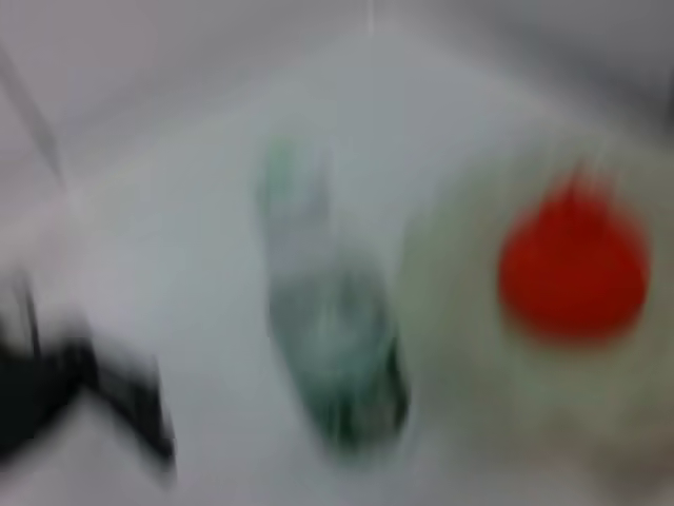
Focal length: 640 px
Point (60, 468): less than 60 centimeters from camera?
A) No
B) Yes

B

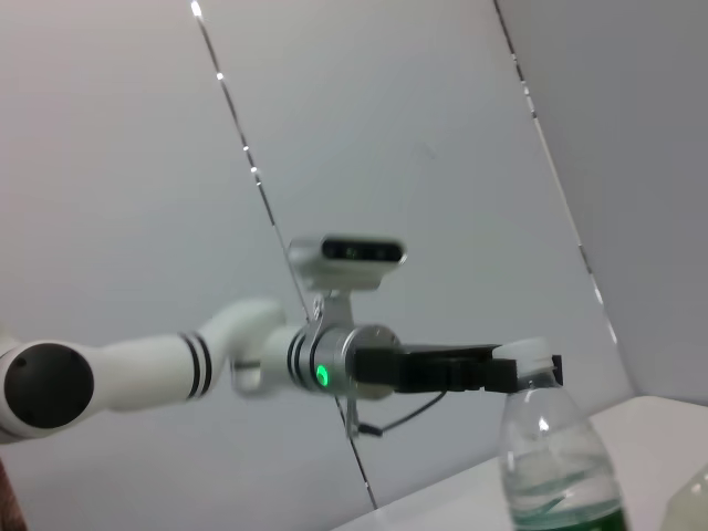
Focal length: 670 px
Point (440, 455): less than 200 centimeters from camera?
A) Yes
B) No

A

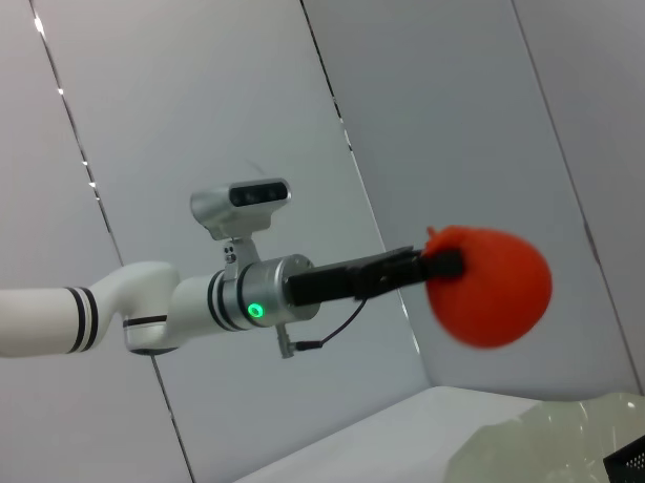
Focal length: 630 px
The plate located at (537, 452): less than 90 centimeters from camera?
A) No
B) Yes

B

